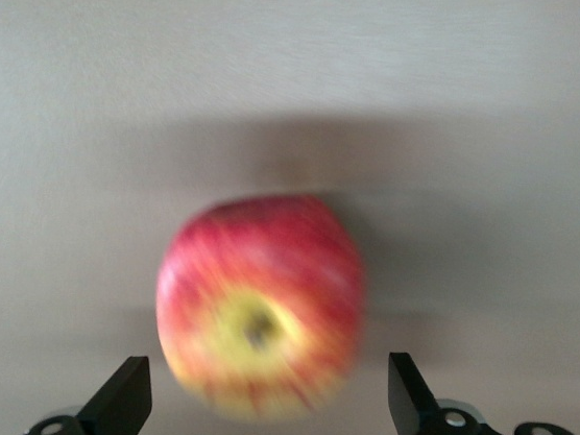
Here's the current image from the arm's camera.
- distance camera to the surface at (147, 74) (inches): 6.2
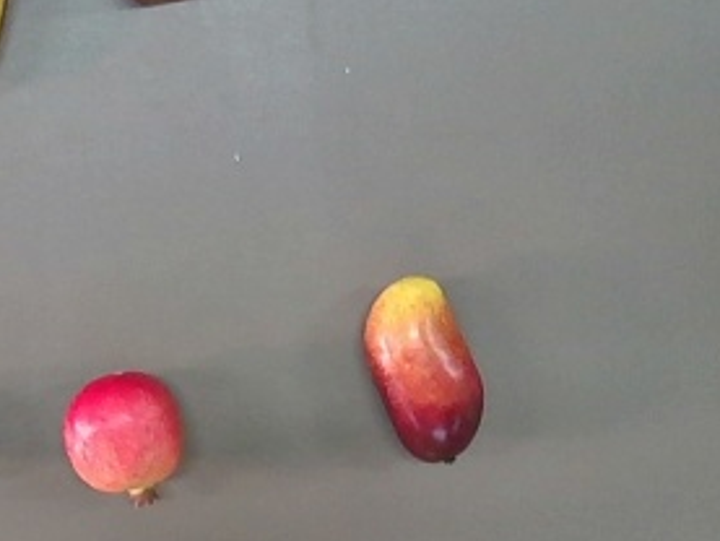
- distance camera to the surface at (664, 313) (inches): 27.9
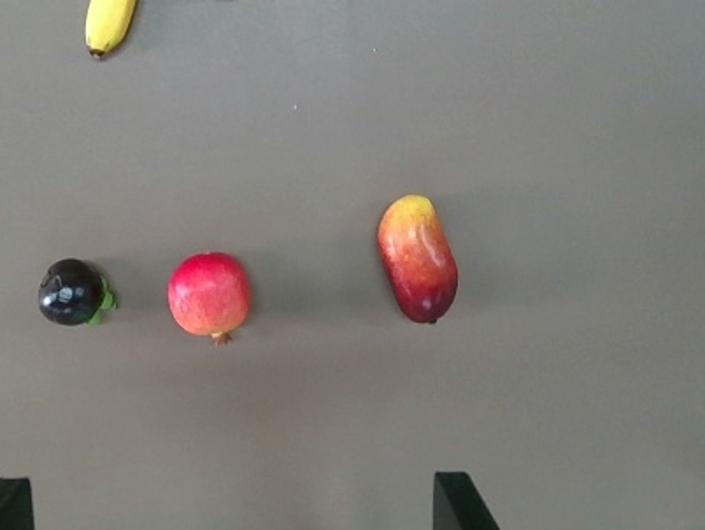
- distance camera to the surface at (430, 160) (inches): 25.8
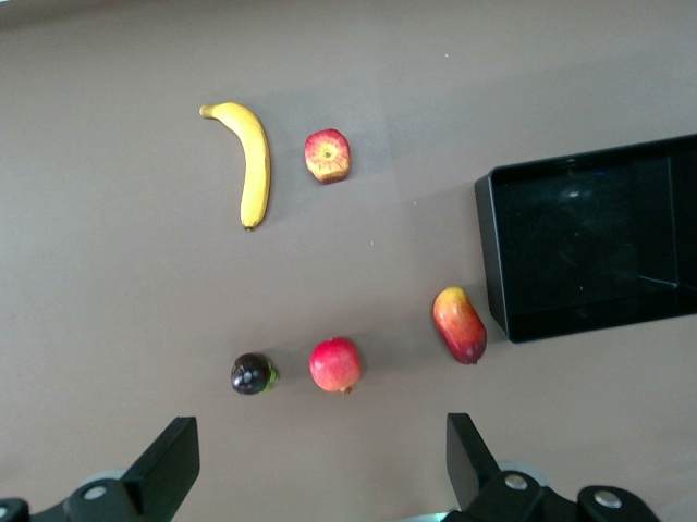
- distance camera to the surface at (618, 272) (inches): 25.9
